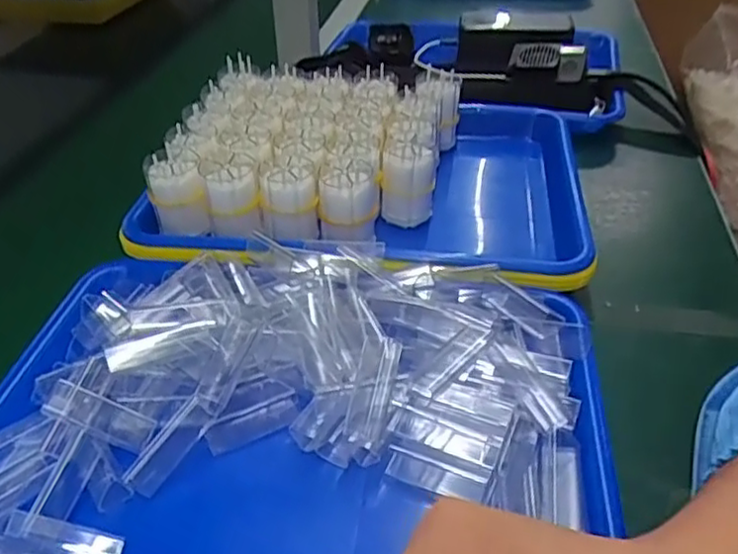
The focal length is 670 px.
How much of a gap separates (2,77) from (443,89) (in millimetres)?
782

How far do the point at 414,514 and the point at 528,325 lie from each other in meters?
0.127

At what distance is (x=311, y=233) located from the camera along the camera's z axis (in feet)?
1.578

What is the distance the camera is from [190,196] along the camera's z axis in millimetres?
467

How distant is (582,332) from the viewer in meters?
0.388

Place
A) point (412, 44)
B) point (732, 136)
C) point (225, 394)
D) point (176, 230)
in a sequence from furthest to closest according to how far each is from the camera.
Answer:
1. point (732, 136)
2. point (412, 44)
3. point (176, 230)
4. point (225, 394)

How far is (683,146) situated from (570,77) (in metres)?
0.129

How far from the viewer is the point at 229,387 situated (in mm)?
381

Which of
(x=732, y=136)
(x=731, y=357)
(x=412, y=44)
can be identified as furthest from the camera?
(x=732, y=136)

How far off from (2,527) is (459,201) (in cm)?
40.3

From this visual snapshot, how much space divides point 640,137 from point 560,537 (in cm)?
55.1

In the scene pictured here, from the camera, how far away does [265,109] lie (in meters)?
0.542

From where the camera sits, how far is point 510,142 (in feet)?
2.085

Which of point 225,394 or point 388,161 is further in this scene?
point 388,161

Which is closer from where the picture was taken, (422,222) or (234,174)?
(234,174)

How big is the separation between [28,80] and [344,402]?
925 millimetres

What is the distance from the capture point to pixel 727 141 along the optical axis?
1.693 meters

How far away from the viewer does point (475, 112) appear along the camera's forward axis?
62.6 cm

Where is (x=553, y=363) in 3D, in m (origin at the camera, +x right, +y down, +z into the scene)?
(0.099, 0.046, 0.361)

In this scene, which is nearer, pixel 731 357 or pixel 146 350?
pixel 146 350

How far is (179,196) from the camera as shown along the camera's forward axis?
46.9 cm

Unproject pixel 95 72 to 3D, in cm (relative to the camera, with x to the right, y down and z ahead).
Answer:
(-42.1, -31.5, 103.6)

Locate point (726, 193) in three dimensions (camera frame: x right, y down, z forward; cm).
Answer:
(94.9, -22.2, 178.7)
